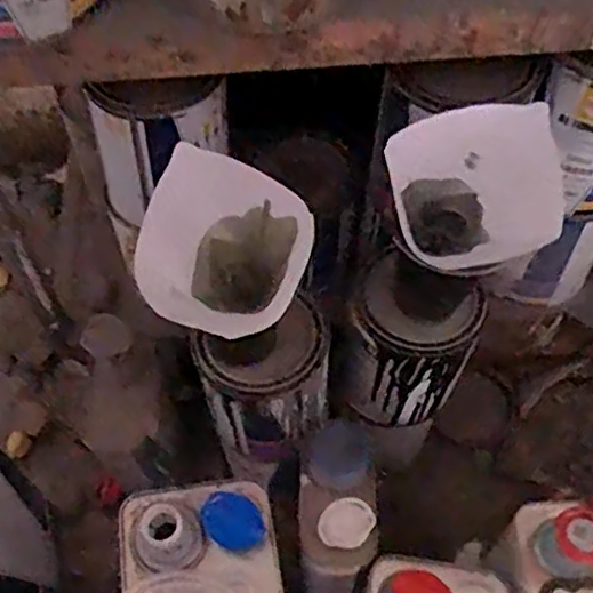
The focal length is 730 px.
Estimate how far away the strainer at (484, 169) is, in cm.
49.9
